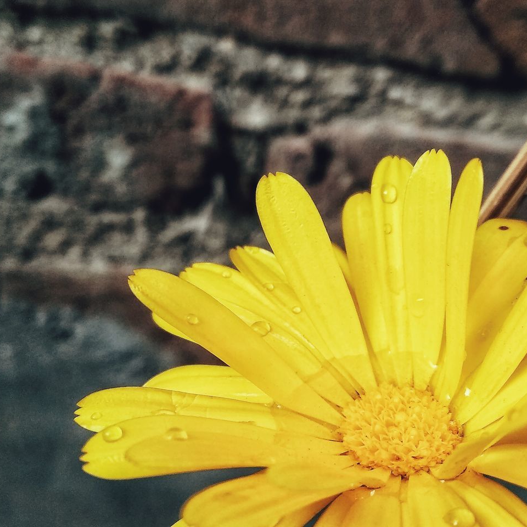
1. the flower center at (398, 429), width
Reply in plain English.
That'd be about 0.5 inches.
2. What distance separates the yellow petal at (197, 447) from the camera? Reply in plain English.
The yellow petal at (197, 447) sits about 2.5 inches away.
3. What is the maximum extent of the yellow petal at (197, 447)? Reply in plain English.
That's around 0.9 inches.
